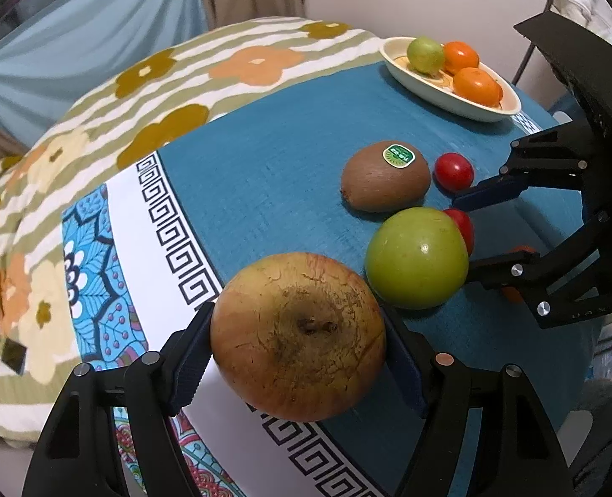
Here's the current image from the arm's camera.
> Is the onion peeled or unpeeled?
Unpeeled
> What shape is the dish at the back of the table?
a shallow oval
> What is the true 3D distance from point 304,126 to the big apple seen at 298,335?
19.1 cm
> Does the camera see point 514,309 at a greater distance than the big apple seen at 298,335?
yep
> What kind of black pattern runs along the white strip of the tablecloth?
a Greek key pattern
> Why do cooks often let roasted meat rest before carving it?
Resting helps the meat hold on to its juices when it is cut.
